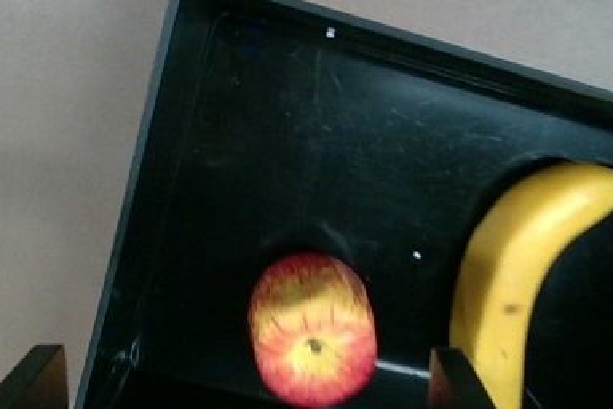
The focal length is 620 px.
Where should a robot be, left or right of the banana near x=518, y=269, to pull it away from the side edge of the picture it's nearest? left
Should the camera pan right to bring the banana near x=518, y=269 to the centre of the shot? yes
